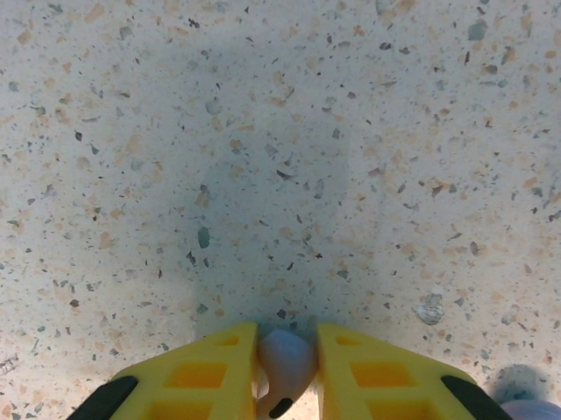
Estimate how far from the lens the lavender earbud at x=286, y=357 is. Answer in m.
Looks like 0.087 m.
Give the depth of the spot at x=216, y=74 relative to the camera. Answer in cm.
Approximately 8.5 cm.
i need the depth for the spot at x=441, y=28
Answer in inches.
It's 3.3 in away.
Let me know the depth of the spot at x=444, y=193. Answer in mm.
Close to 88 mm.
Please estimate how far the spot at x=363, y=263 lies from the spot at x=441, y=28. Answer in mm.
roughly 62 mm
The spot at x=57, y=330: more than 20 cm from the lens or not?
no
